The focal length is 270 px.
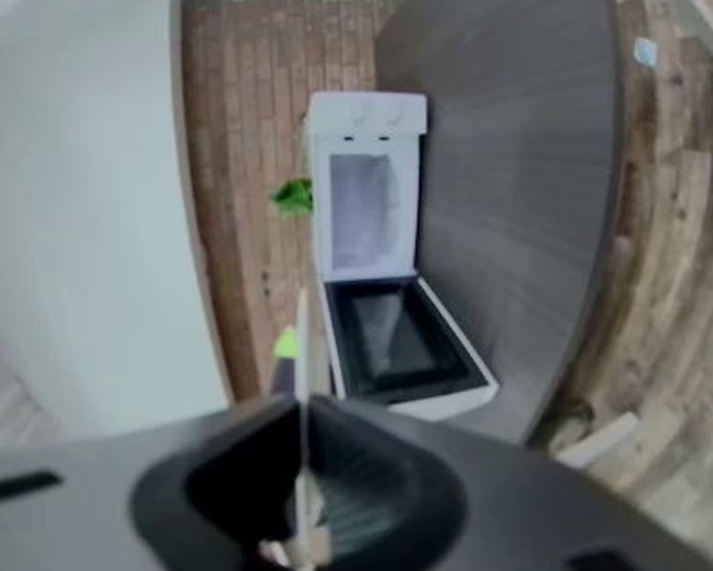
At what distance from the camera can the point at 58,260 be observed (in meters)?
0.675

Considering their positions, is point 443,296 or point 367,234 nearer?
point 443,296

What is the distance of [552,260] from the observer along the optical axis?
307mm

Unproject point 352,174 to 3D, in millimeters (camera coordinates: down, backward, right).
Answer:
(-339, -803, -4)

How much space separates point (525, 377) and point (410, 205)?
42.3cm

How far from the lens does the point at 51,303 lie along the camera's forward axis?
732 millimetres

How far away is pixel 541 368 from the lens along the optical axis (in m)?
0.332

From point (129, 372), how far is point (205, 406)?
38.4 cm

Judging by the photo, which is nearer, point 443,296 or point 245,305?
point 443,296

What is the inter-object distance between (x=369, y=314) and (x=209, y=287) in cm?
73.8

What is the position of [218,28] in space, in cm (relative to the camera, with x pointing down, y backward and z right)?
(-86.0, -60.6, -41.9)

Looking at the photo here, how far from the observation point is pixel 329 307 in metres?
0.563

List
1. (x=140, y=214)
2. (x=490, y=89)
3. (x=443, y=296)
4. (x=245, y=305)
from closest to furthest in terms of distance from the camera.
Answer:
(x=490, y=89) < (x=443, y=296) < (x=140, y=214) < (x=245, y=305)

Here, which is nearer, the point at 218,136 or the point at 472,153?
the point at 472,153

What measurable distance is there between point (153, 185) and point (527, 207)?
0.941 meters

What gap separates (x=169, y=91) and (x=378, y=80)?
0.658m

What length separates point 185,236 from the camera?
2.487ft

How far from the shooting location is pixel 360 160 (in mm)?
785

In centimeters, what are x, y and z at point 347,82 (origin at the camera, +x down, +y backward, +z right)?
(-67.2, -77.5, -0.7)

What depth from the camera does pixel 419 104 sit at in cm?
50.2

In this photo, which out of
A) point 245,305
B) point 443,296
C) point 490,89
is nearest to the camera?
point 490,89

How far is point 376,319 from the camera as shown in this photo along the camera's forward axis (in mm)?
538

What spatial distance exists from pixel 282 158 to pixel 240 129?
6.91 inches
